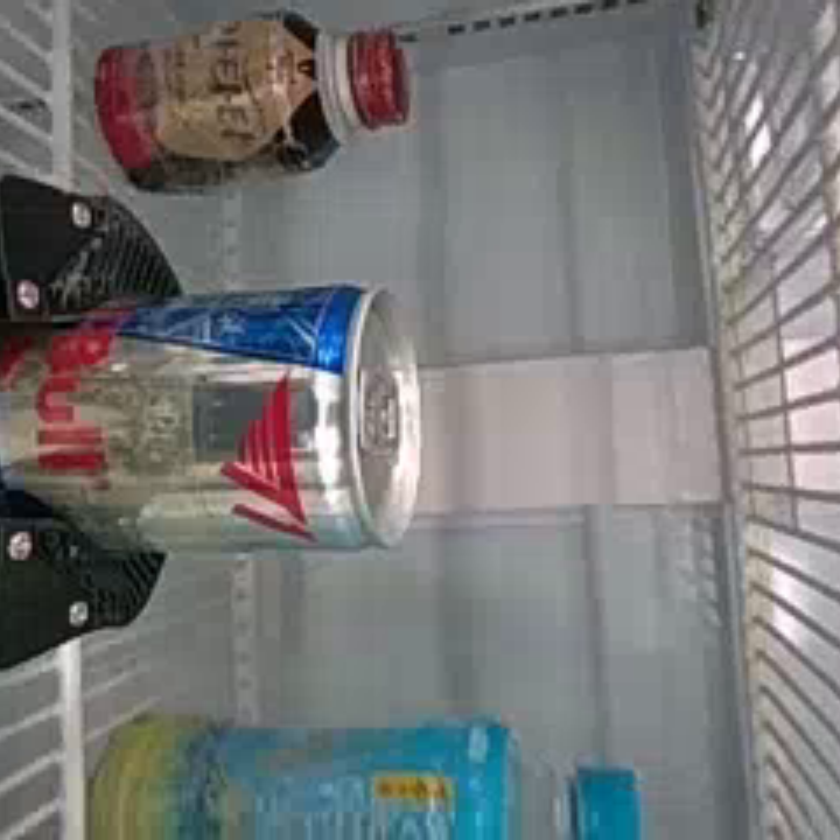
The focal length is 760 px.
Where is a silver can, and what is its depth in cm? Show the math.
Pixel: (208, 418)
Opposite edges: (208, 299), (208, 547)
Apparent size = 547 - 299 = 248 px
Real size ≈ 4.6 cm
Distance from the camera = focal length * real size / apparent size = 760 * 4.6 / 248 = 14.1 cm
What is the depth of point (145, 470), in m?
0.134
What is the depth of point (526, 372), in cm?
42.7
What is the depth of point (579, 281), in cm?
44.0
